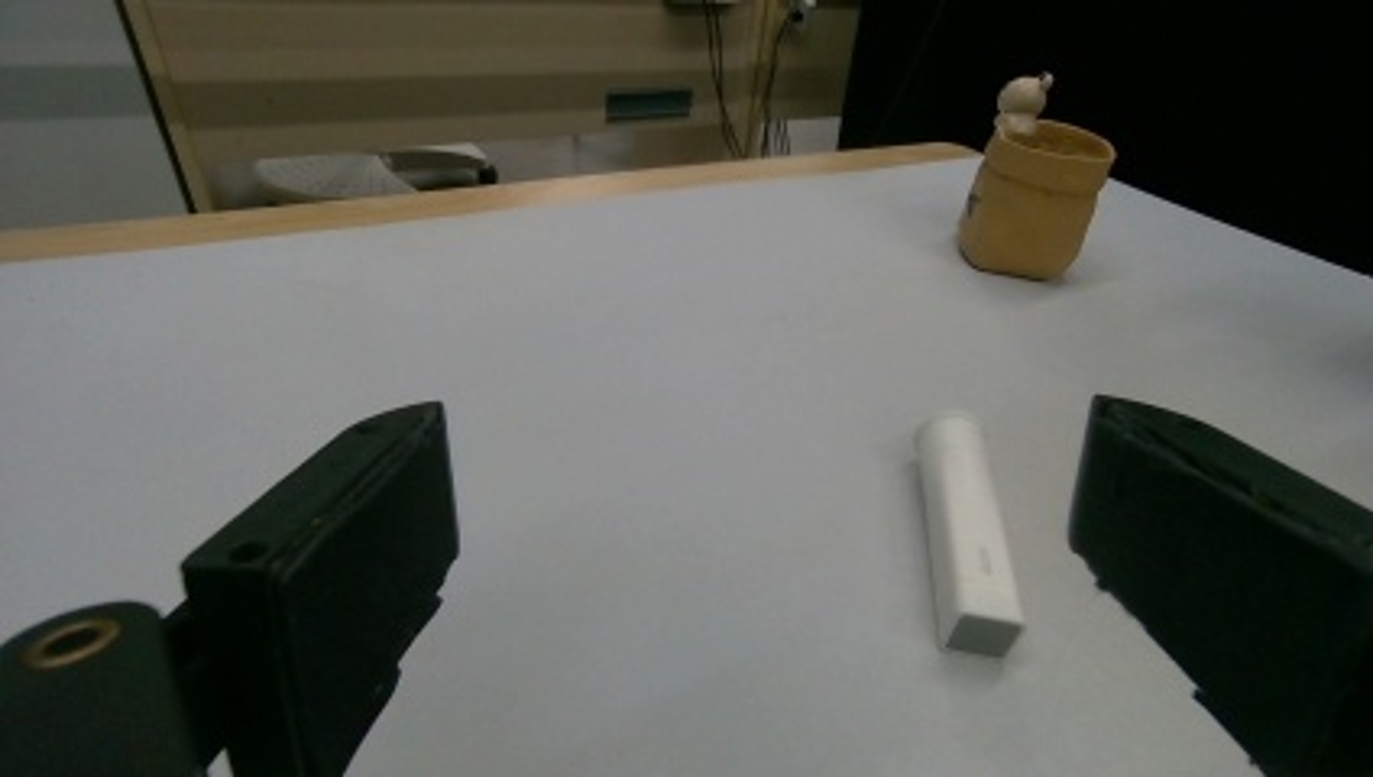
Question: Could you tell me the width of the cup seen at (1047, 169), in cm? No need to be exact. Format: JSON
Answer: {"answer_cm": 7}

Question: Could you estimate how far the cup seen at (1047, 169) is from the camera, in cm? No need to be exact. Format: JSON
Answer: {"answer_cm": 38}

